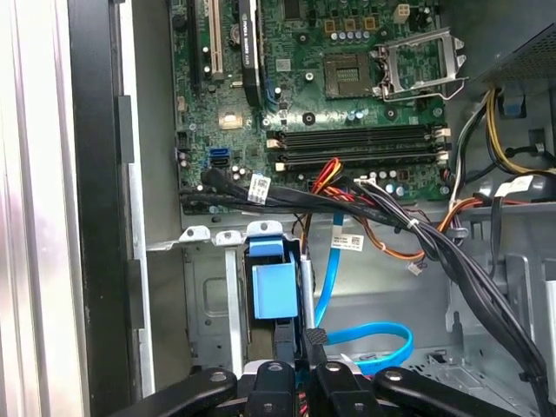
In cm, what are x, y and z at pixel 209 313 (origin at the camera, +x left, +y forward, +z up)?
(6.1, 32.0, -9.4)

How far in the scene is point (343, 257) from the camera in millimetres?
325

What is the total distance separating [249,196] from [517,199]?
181 millimetres

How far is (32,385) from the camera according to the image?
0.321 meters

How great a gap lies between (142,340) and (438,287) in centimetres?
27.3

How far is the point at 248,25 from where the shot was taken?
0.244 m

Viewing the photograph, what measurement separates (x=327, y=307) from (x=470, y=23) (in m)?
0.272

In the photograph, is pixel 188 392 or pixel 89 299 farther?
pixel 89 299

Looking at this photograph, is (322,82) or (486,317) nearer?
(486,317)

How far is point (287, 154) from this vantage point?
0.996 feet

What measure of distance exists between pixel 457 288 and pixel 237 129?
22.5cm

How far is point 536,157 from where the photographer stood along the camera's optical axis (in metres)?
0.319

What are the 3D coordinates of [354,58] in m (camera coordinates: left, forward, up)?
(-0.071, 0.313, 0.140)

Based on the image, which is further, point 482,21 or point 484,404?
point 482,21

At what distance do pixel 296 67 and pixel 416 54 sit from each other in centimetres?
11.1

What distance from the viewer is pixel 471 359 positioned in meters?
0.302

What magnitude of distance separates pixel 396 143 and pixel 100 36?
0.243 meters

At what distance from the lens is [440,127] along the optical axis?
300 mm

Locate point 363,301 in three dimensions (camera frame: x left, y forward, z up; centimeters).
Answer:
(-8.3, 32.5, -8.4)

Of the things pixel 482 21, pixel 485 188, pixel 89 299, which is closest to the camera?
pixel 89 299

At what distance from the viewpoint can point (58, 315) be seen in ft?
1.061

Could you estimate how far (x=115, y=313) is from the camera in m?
0.151

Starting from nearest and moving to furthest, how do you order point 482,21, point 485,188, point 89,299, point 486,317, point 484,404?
point 484,404, point 89,299, point 486,317, point 482,21, point 485,188
